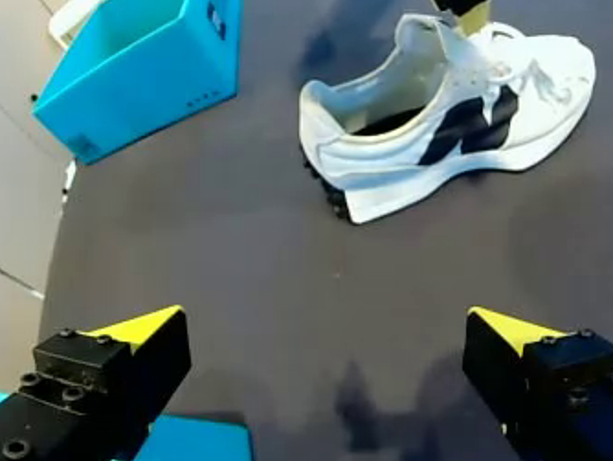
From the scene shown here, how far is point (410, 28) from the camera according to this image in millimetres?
264

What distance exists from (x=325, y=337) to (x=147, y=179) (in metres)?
0.330

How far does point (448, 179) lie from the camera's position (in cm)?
32.6

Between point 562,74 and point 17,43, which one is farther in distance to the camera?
point 17,43

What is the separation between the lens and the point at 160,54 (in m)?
0.426

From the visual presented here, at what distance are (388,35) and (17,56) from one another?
2.204m

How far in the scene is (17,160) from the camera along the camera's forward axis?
1543 mm

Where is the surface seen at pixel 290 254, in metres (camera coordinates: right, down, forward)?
(-0.014, 0.022, 0.354)

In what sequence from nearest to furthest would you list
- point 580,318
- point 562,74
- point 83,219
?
point 580,318, point 562,74, point 83,219

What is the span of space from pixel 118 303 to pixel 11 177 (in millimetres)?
1662

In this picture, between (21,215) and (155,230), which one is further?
(21,215)

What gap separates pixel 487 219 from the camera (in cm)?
29.6

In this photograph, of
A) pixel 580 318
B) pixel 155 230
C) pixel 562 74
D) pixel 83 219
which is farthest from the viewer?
pixel 83 219

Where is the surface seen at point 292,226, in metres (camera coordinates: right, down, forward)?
(-0.013, -0.003, 0.367)

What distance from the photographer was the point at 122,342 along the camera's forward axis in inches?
3.28

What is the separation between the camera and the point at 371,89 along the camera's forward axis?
0.305 meters

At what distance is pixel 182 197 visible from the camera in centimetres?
44.5

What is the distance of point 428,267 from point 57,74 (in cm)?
63.7

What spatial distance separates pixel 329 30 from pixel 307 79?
108mm

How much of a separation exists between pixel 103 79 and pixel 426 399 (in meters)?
0.512

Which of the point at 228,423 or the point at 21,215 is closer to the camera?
the point at 228,423

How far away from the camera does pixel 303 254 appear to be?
1.143 feet

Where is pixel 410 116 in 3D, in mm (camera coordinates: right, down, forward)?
(92, -99, 323)
